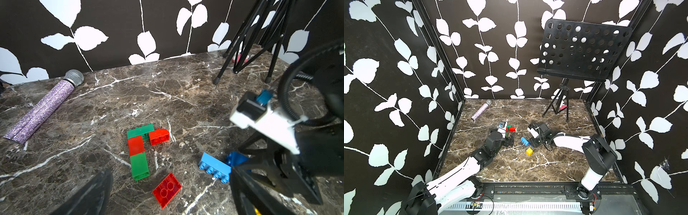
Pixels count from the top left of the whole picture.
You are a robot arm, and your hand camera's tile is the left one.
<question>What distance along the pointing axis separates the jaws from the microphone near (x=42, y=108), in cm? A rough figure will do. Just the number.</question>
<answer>22</answer>
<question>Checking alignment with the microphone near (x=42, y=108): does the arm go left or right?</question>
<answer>left</answer>
